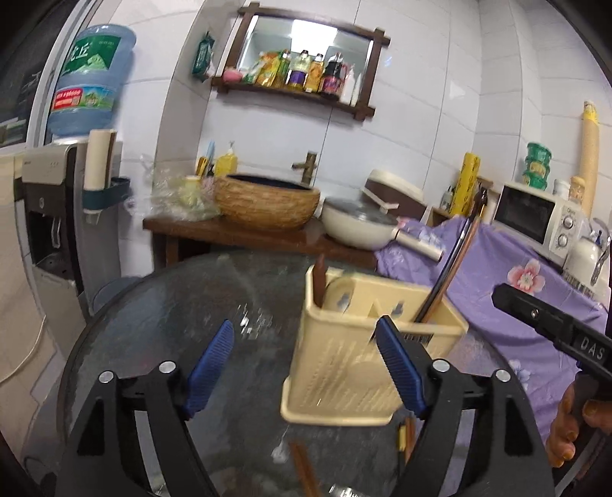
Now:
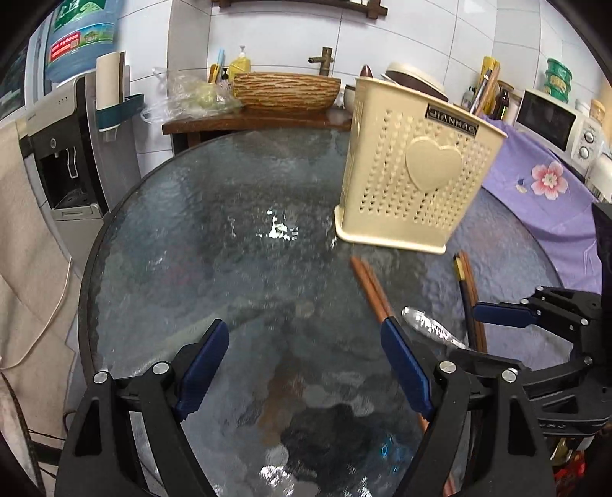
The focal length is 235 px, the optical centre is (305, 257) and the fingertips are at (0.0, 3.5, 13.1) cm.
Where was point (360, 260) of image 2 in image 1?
[298, 445]
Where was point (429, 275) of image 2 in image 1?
[367, 450]
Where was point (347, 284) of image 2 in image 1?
[284, 461]
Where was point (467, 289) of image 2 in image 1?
[404, 459]
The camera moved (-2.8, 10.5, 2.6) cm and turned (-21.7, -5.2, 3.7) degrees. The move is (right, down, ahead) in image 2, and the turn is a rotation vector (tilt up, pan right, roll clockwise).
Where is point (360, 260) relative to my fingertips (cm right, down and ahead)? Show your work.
In image 1: (298, 445)
Lens distortion: too large to triangulate
Depth ≈ 21.3 cm
Right of the camera = (x − centre x) × depth / focal length = (360 − 305) × 21.3 / 235 = 5.0 cm
Down from the camera = (y − centre y) × depth / focal length = (260 − 257) × 21.3 / 235 = 0.3 cm
Offset = (right, down, depth) − fingertips = (5.0, 0.3, 21.3) − (0.0, 3.5, 13.1) = (5.0, -3.2, 8.2) cm
Between the fingers? no
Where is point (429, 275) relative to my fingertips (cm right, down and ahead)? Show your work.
In image 1: (367, 450)
Lens distortion: too large to triangulate
Depth ≈ 21.7 cm
Right of the camera ≈ 12.7 cm
Down from the camera ≈ 1.9 cm
Offset = (right, down, depth) − fingertips = (12.7, 1.9, 21.7) − (0.0, 3.5, 13.1) = (12.7, -1.6, 8.6) cm
Between the fingers? no
